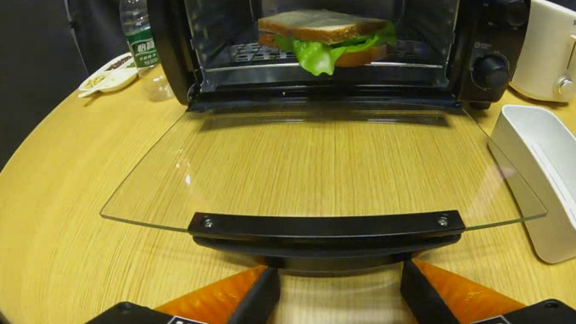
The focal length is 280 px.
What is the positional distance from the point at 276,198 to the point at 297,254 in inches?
2.98

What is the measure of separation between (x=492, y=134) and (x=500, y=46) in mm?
93

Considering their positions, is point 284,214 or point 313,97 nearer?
point 284,214

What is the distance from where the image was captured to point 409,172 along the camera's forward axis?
0.195 m

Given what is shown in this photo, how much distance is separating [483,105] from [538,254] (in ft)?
0.617

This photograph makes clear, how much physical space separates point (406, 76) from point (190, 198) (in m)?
0.228

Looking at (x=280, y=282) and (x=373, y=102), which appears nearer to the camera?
(x=280, y=282)

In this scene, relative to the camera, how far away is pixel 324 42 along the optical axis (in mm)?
212

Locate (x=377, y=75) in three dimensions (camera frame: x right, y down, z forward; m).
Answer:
(0.081, -0.091, 0.229)

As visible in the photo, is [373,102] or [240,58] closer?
[373,102]

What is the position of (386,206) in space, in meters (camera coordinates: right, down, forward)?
(0.067, 0.036, 0.176)

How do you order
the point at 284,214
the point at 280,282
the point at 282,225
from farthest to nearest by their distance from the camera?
the point at 284,214 > the point at 280,282 > the point at 282,225

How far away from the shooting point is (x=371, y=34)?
21.8cm

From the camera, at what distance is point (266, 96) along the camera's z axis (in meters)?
0.248

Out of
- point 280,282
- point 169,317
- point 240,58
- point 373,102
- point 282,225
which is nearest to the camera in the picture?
point 169,317

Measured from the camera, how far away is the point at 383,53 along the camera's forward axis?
224 mm

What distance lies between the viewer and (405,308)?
0.404 feet

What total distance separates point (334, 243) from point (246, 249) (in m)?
0.046

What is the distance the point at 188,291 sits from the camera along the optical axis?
0.499ft

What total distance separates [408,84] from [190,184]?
8.65 inches

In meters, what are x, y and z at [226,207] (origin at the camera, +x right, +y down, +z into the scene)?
(-0.047, 0.039, 0.200)

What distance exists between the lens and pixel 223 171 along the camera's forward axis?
0.228 metres

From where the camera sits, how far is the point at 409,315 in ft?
0.391
